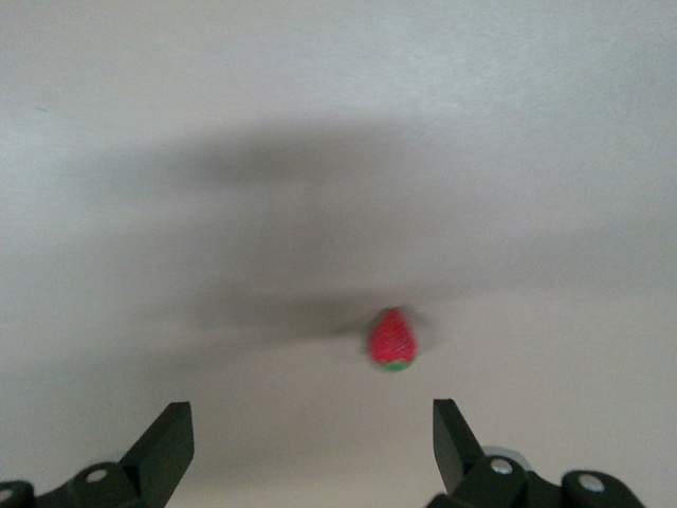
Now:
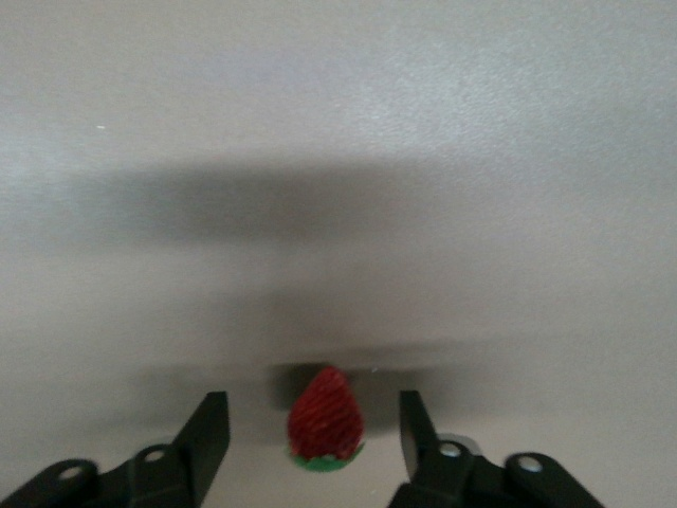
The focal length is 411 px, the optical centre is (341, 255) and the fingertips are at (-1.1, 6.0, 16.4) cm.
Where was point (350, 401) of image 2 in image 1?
[407, 332]
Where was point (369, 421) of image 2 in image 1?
[421, 342]
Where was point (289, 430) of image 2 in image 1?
[368, 347]
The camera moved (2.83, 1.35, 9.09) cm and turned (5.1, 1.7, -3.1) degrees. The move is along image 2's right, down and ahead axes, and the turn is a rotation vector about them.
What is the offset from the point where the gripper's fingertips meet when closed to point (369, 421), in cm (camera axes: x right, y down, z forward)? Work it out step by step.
In image 1: (421, 342)
Lens distortion: small
With the camera's turn undone = (421, 342) rotated by (-5.1, -1.7, 3.1) degrees = (404, 384)
Parallax in y = 384 - 421 = -37 px
Pixels from centre = 384 - 255 = 129 px
Depth = (focal length * move down - pixels from centre * move ahead) / parallax = (411 * 1.35 - 129 * 9.09) / (-37) = (554.85 - 1172.61) / (-37) = -617.76 / (-37) = 16.7 cm
Right of the camera = (x - centre x) * depth / focal length = (369 - 341) * 16.7 / 411 = 1.1 cm
Down from the camera = (y - centre y) * depth / focal length = (421 - 255) * 16.7 / 411 = 6.7 cm
Offset = (right, down, depth) - fingertips = (1.1, 6.7, 16.7) - (-1.1, 6.0, 16.4) = (2.2, 0.7, 0.3) cm
If I closed now, would that point be between the fingertips? maybe
